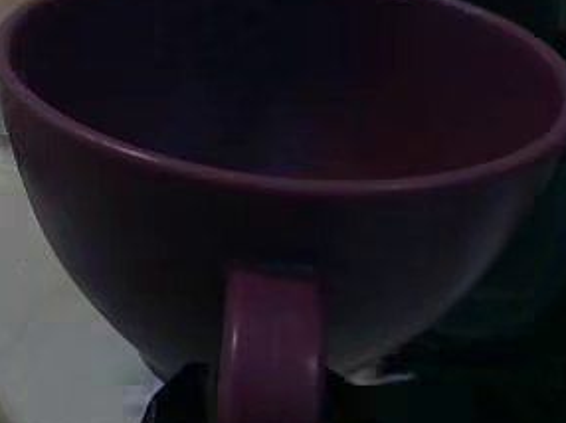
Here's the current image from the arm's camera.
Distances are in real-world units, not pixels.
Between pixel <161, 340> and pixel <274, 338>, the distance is 39 mm.
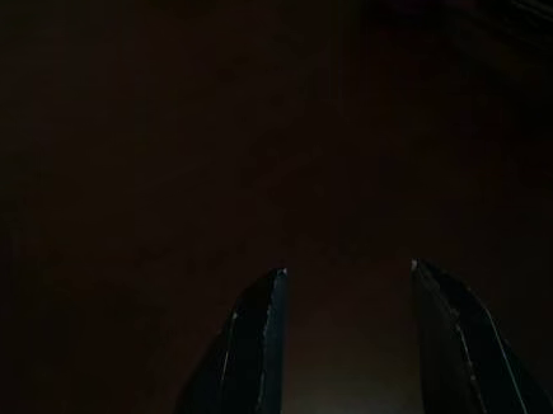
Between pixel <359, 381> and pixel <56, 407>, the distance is 105 mm.
